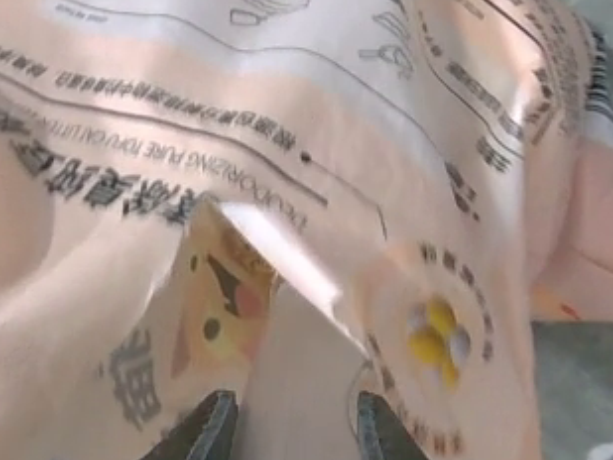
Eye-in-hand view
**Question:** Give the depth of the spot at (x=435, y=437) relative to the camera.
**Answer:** approx. 0.155 m

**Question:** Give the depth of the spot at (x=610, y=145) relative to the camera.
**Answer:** approx. 0.238 m

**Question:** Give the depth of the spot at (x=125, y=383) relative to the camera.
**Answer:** approx. 0.151 m

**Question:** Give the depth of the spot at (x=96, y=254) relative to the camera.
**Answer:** approx. 0.159 m

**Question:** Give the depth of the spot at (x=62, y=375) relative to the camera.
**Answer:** approx. 0.143 m

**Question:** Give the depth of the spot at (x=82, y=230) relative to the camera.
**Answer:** approx. 0.167 m

